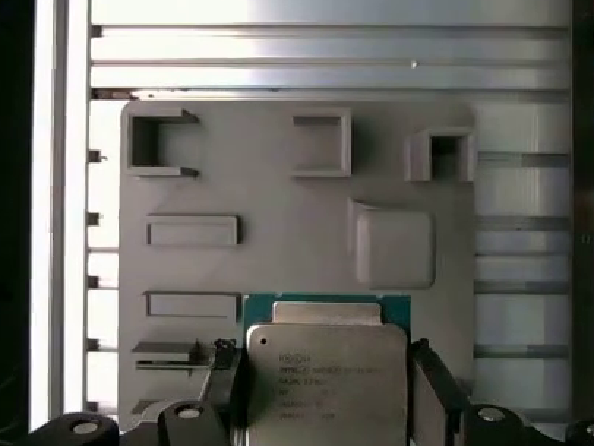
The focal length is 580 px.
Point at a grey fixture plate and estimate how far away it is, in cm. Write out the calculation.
Location: (267, 198)
Edges: (120, 264), (474, 260)
Span in the image = sqrt((474 - 120)^2 + (264 - 260)^2) = 354 px
Real span ≈ 21.7 cm
Distance = focal length * real span / span in the image = 580 * 21.7 / 354 = 35.6 cm
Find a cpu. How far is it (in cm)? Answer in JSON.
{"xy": [326, 404], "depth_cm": 14.9}
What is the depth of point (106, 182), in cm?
36.7
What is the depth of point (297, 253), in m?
0.35
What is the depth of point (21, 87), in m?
1.20
